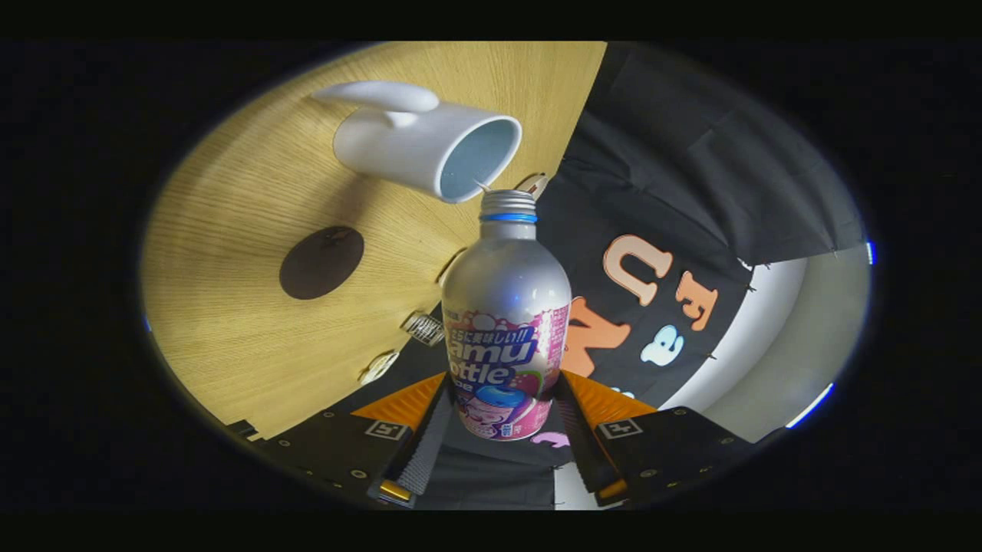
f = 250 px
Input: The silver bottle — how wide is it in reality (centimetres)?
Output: My estimate is 5.7cm.
